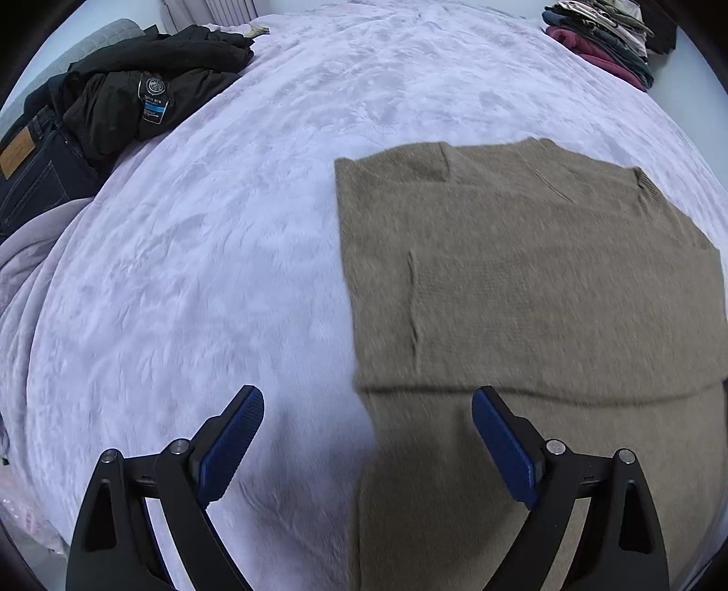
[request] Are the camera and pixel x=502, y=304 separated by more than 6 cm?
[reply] Yes
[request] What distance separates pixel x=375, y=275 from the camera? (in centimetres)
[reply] 16.1 cm
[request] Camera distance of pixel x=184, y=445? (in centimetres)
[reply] 6.6 cm
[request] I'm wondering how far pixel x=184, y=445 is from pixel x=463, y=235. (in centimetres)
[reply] 18.1 cm
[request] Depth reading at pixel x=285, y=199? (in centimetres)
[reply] 19.8 cm
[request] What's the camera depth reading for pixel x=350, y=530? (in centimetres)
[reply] 11.7 cm
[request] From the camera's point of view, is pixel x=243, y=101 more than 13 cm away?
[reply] Yes
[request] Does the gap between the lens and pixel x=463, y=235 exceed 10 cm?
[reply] Yes
